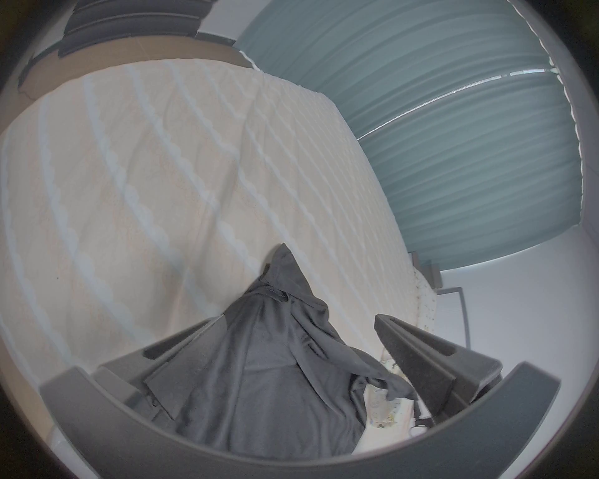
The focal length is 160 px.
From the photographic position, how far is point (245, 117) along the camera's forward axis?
0.25 m

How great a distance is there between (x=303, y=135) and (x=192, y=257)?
1.361ft

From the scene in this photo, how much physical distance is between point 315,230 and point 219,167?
204 millimetres

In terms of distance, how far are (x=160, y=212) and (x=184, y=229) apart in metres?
0.03

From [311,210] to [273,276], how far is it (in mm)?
175

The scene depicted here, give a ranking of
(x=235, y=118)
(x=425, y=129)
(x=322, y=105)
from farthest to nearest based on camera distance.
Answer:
(x=425, y=129)
(x=322, y=105)
(x=235, y=118)

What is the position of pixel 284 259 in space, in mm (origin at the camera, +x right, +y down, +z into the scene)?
(-20, 29, 223)

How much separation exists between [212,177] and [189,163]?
0.04m

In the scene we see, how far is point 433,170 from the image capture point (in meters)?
1.05

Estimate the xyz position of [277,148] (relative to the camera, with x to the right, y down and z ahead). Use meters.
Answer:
(-0.043, -0.187, 0.305)

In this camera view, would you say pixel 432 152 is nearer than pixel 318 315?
No

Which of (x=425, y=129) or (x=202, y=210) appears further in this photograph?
(x=425, y=129)

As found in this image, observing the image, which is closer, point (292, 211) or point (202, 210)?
point (202, 210)

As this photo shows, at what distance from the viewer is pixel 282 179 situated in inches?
11.34

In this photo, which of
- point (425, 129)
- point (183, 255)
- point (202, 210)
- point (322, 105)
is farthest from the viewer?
point (425, 129)

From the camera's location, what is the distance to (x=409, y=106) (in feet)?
2.78

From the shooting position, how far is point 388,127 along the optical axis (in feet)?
3.37

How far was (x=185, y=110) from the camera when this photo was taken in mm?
172

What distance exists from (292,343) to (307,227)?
0.20 meters

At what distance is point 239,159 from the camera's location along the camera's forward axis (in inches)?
8.86

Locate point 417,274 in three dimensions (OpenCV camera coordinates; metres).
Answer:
(1.094, 0.329, 1.272)

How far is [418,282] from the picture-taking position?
47.46 inches

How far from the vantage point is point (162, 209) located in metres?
0.14
